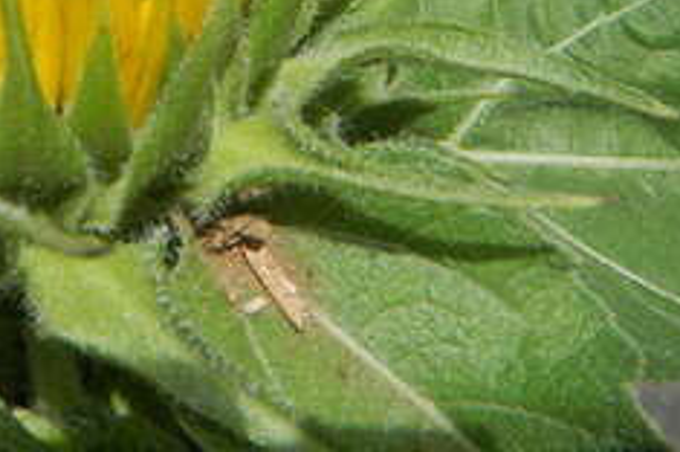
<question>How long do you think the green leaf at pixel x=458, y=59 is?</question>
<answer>5.7 cm.</answer>
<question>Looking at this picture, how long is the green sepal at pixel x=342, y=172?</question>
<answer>5.7 cm.</answer>
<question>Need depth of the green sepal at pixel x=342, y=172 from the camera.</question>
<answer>35.2 cm.</answer>
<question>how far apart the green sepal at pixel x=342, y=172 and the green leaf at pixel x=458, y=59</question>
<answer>2.6 cm.</answer>
